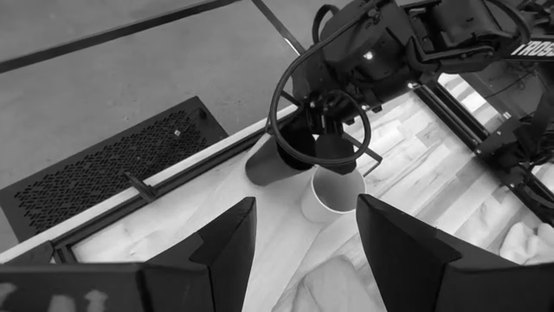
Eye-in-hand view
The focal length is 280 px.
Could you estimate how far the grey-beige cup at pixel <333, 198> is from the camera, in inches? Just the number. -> 19.2
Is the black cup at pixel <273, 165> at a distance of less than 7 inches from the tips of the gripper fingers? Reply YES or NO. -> NO.
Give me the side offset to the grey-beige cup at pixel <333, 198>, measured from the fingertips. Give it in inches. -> right: 3.2
